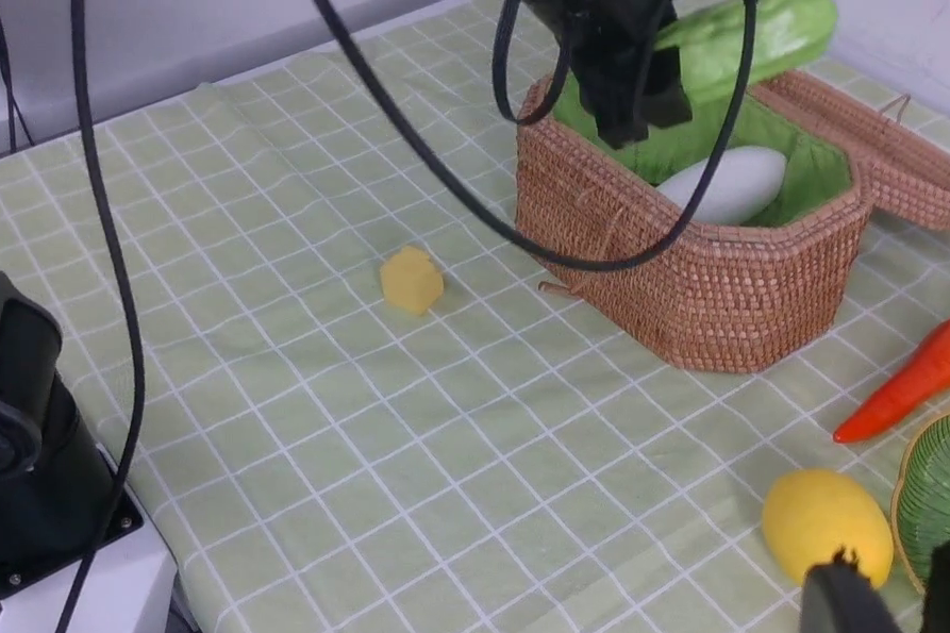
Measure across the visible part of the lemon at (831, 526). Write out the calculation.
Physical span: about 7.2 cm
Edges: (761, 525), (889, 528)
Span in the image = sqrt((889 - 761)^2 + (528 - 525)^2) = 128 px
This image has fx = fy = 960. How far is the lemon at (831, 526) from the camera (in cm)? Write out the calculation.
Depth = focal length * physical span / span in the image = 960 * 7.2 / 128 = 54.0 cm
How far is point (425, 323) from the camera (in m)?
0.754
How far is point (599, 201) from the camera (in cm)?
68.6
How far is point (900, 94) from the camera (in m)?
0.968
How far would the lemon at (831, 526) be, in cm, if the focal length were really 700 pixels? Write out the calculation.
Depth = focal length * physical span / span in the image = 700 * 7.2 / 128 = 39.4 cm
